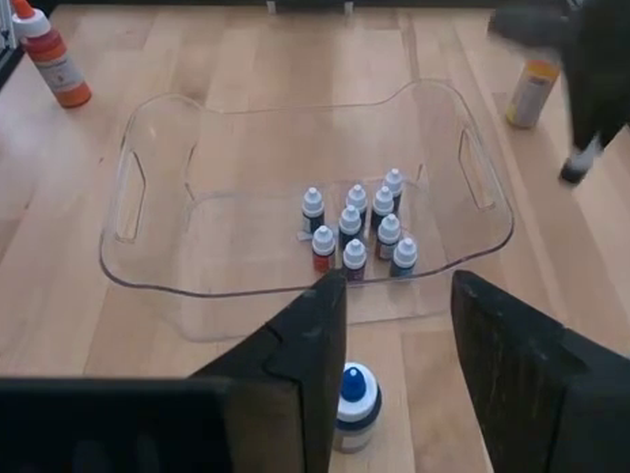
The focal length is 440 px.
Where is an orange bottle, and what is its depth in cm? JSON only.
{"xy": [42, 42], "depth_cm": 42.7}
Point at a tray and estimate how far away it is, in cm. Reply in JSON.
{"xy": [201, 241], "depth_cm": 38.8}
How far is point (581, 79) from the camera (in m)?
0.297
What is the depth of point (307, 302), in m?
0.087
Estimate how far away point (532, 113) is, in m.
0.479
